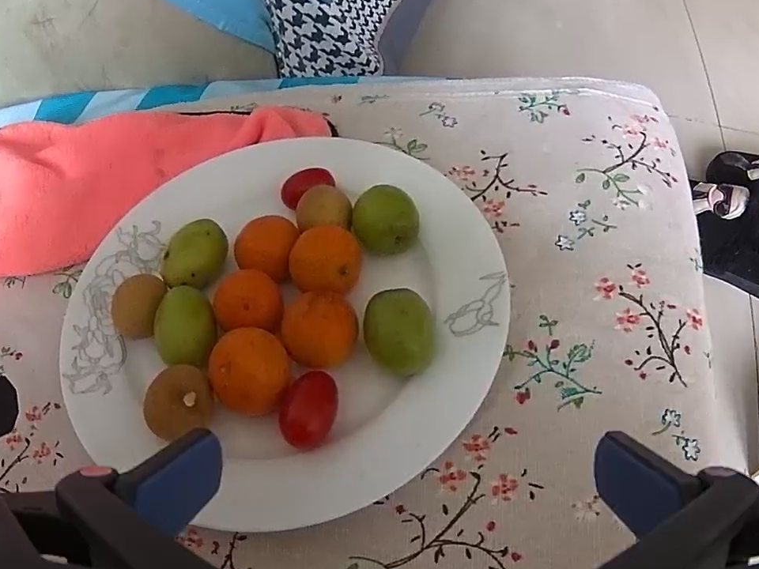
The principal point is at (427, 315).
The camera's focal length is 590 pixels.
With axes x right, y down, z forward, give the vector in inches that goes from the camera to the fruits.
(-1.8, 0.2, 9.0)

